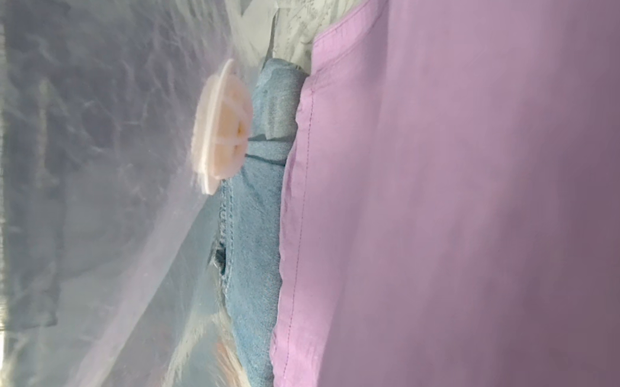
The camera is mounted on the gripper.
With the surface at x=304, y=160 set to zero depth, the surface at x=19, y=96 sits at 0.30 meters.
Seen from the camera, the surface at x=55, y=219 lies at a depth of 0.61 meters.
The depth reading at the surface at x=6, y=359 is 0.60 meters.
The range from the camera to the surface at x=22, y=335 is 0.61 meters.
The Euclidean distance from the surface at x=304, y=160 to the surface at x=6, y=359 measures 0.60 meters.
